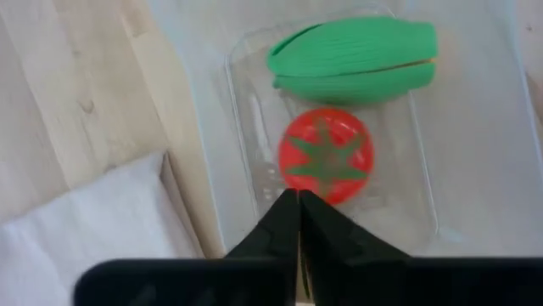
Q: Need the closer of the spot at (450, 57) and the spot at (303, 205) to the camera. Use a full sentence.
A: The nearer to the camera, of the spot at (450, 57) and the spot at (303, 205), is the spot at (303, 205).
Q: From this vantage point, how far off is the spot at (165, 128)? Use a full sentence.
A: The range from the camera to the spot at (165, 128) is 203 millimeters.
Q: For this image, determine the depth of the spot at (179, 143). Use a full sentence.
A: The z-distance from the camera to the spot at (179, 143) is 202 millimeters.
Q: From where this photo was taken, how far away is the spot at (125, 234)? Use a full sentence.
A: Looking through the camera, the spot at (125, 234) is about 189 millimeters away.
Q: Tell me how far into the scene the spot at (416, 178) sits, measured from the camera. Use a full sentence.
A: In this image, the depth of the spot at (416, 178) is roughly 180 millimeters.
